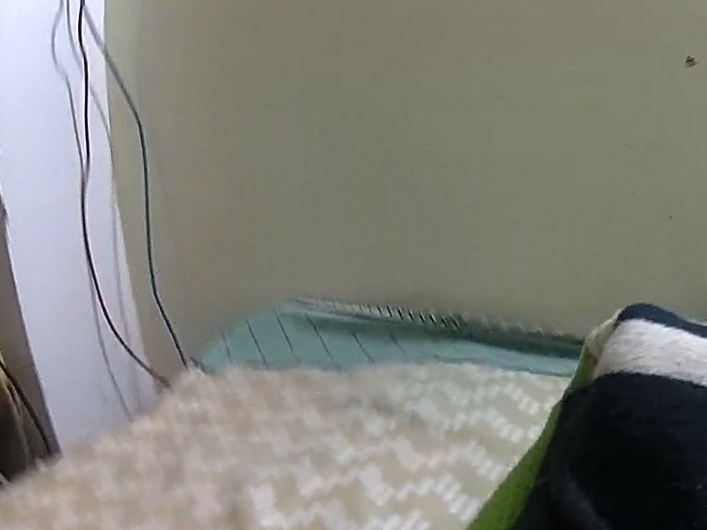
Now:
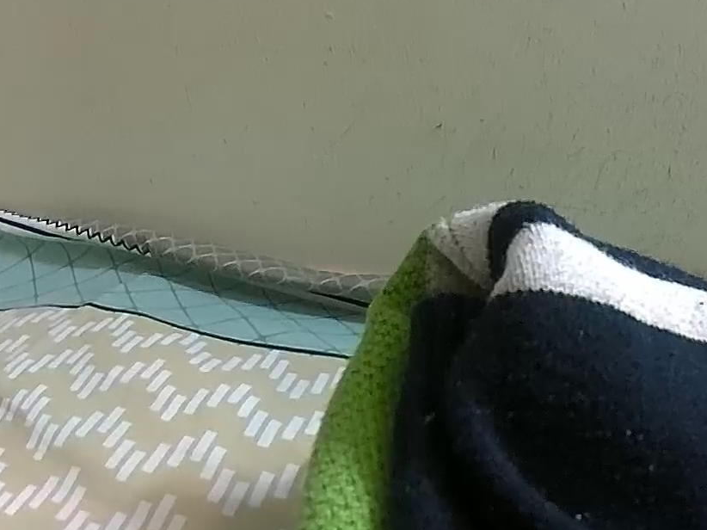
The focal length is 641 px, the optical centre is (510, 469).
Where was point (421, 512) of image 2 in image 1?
moved
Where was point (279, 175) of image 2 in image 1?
[556, 262]
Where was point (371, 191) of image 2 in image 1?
[626, 268]
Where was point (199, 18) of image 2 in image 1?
[474, 150]
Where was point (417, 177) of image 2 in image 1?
[658, 255]
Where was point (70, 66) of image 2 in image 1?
[371, 189]
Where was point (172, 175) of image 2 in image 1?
[471, 268]
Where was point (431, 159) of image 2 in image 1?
[666, 240]
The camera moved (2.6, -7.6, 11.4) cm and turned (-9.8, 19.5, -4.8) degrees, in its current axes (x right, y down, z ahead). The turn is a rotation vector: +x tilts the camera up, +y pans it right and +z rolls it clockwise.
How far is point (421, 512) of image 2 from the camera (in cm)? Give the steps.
Same point in image 1: it moved, so can't triangulate
Depth by eye ~ 11.0 cm
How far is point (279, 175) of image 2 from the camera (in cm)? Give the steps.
Same point in image 1: (556, 262)
Lens distortion: too large to triangulate
Depth by eye ~ 31.3 cm
